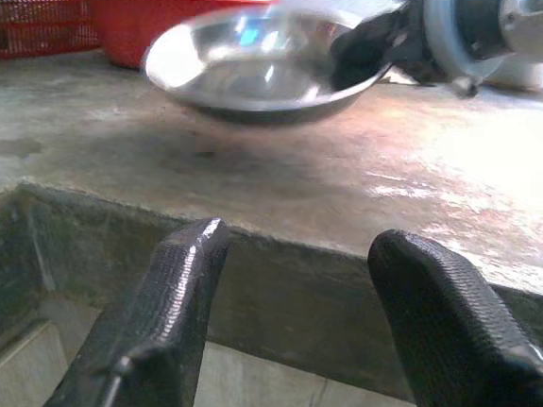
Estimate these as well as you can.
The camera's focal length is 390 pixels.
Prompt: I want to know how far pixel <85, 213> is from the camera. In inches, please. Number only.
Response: 7.5

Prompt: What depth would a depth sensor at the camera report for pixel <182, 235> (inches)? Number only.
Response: 3.3

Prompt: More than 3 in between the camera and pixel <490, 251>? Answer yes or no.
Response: Yes.

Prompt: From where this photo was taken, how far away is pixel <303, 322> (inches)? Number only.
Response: 7.0

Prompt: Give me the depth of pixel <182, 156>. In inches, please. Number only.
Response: 9.4

